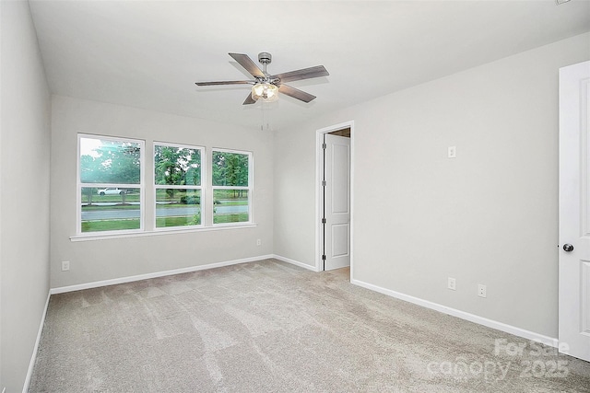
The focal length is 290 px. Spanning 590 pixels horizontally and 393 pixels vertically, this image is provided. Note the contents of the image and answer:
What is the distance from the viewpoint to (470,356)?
237 centimetres

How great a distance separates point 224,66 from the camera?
2.97m

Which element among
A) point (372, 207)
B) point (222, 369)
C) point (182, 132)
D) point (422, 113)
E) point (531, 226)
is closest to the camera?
point (222, 369)

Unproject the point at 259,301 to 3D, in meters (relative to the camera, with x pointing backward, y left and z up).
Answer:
(-3.61, 0.44, -1.31)

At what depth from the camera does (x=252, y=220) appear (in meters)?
5.82

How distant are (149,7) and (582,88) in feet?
11.0

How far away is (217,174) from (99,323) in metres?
2.98

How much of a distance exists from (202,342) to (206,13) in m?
2.72

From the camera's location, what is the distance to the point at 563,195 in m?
2.39

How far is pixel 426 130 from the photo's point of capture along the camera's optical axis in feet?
11.3

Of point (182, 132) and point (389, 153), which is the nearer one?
point (389, 153)

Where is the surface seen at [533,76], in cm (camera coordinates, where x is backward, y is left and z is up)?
(-263, -216, 109)

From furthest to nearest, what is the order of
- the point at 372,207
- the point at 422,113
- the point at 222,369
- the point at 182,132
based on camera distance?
1. the point at 182,132
2. the point at 372,207
3. the point at 422,113
4. the point at 222,369

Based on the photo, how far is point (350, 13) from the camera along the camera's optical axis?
213 centimetres

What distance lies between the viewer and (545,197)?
2.57 meters

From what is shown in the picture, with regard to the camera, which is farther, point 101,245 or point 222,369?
point 101,245

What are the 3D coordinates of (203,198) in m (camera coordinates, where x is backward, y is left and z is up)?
(-5.17, 1.63, -0.03)

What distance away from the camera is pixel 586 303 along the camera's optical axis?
228 cm

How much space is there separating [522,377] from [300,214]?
3.74 m

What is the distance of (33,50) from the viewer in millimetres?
2320

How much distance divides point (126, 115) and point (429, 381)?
16.0 ft

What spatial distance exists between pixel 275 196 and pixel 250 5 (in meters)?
4.19

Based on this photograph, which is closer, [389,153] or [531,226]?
[531,226]
